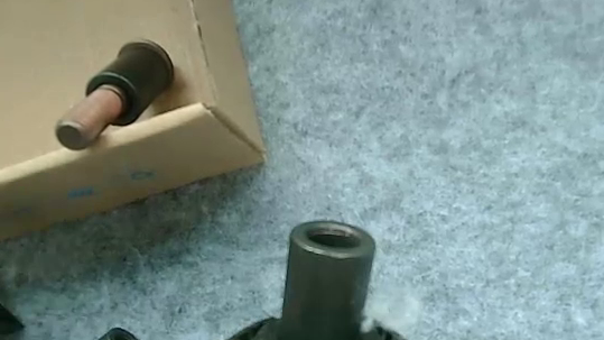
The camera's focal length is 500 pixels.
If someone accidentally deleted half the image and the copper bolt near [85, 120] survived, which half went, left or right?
Right

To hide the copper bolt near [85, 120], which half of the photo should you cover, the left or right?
Left

